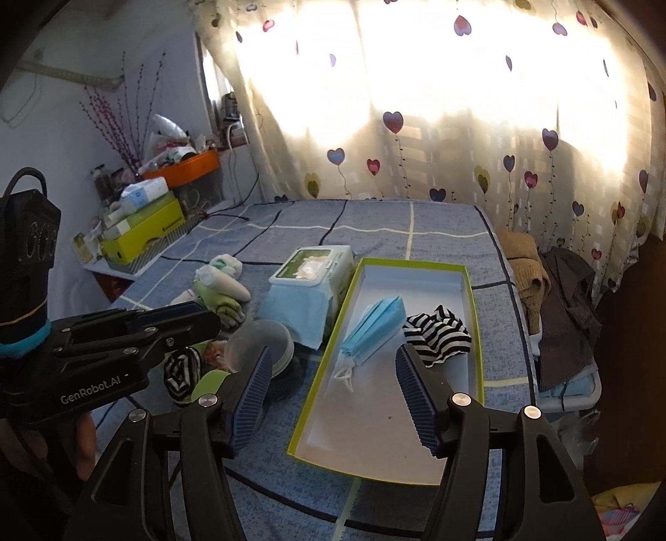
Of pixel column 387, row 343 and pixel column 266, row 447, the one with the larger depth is pixel column 387, row 343.
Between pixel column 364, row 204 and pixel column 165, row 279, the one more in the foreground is pixel column 165, row 279.
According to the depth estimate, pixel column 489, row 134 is 47.1 centimetres from the camera.
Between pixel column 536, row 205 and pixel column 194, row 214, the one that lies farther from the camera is pixel column 194, row 214.
